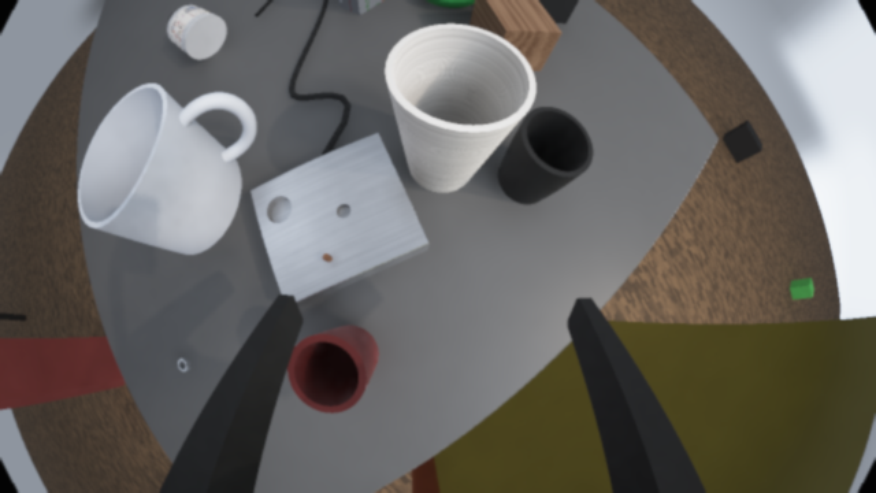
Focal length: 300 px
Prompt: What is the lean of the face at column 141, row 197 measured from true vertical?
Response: 1 degree

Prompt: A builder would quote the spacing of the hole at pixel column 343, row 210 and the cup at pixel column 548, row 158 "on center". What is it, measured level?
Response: 4.9 inches

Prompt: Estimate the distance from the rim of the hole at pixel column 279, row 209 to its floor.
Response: 0.3 inches

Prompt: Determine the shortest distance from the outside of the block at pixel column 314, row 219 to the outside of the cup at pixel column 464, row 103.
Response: 0.4 inches

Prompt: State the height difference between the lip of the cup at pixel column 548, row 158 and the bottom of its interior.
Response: 2.1 inches

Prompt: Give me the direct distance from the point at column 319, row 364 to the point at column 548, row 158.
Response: 7.9 inches

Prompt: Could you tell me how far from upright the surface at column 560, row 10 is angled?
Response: 0 degrees

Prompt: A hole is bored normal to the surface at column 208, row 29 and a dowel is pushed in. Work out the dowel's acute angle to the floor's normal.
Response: 90 degrees

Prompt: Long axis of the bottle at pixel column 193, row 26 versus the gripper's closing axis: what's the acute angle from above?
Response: 37 degrees

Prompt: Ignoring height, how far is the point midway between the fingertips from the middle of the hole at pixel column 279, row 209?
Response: 4.2 inches

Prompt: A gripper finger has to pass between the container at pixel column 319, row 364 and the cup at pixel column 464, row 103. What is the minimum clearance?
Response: 3.7 inches

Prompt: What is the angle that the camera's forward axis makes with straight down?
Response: 11 degrees

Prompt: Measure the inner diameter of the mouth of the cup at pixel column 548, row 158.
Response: 1.6 inches

